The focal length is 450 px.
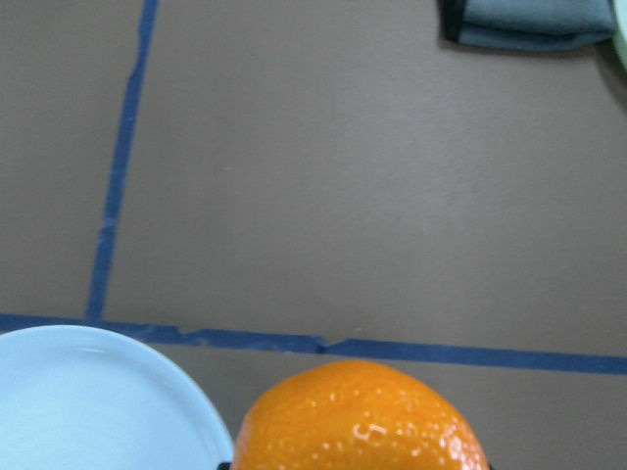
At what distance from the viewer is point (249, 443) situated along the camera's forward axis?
154mm

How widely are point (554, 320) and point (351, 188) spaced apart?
5.40 inches

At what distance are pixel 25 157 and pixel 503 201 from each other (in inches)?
11.46

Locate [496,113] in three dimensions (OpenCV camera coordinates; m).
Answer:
(0.117, -0.078, 0.291)

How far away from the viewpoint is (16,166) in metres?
0.27

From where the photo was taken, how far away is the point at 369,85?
11.62 inches

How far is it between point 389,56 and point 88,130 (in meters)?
0.20

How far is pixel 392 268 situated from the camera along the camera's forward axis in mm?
260

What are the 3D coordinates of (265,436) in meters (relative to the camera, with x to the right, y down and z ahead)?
(-0.016, 0.067, 0.151)

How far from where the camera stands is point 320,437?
14.3cm

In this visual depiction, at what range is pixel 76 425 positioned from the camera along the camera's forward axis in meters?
0.23

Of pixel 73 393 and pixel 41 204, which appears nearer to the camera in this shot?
pixel 73 393

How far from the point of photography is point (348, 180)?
275 mm

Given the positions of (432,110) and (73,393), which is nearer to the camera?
(73,393)

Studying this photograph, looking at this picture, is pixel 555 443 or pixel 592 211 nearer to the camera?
pixel 555 443

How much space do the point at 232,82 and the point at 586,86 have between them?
0.765 ft

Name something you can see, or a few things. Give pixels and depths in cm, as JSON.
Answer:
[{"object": "orange", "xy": [357, 420], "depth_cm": 14.5}]

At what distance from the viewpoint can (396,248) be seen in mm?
264
